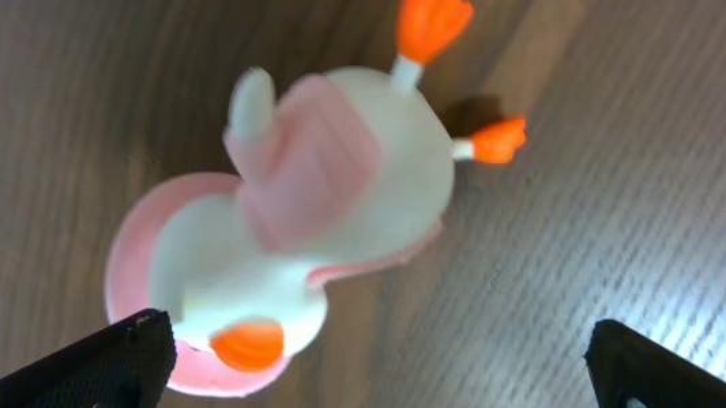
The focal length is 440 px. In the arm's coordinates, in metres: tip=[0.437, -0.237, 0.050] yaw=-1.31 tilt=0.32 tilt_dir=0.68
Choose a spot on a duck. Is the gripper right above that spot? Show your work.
Duck: at (234, 244)
Where the gripper would land: (401, 266)
Gap right in the image ≈ -0.038 m
Gap up in the image ≈ 0.018 m
Image right, in the arm's axes = (cos(yaw), sin(yaw)) = (cos(-1.31), sin(-1.31)) = (0.258, -0.966)
Image up, in the arm's axes = (-sin(yaw), cos(yaw)) = (0.966, 0.258)
Move = gap right × image right + gap up × image up = -0.038 × (0.258, -0.966) + 0.018 × (0.966, 0.258) = (0.008, 0.041) m
New position = tip + move = (0.437, -0.237) + (0.008, 0.041) = (0.445, -0.196) m
Length of the move = √(0.008² + 0.041²) = 0.042 m
Lined up (within 0.02 m)? 0.042 ≥ 0.02, so no
